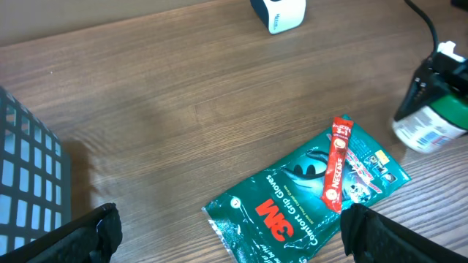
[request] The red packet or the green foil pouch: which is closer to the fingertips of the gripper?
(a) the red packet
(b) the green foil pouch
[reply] b
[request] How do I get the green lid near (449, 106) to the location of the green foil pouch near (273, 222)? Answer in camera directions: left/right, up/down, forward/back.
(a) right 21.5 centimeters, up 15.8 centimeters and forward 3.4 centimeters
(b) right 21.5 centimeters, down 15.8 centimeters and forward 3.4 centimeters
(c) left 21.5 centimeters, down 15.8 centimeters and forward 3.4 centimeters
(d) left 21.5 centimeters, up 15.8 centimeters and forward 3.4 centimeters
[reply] c
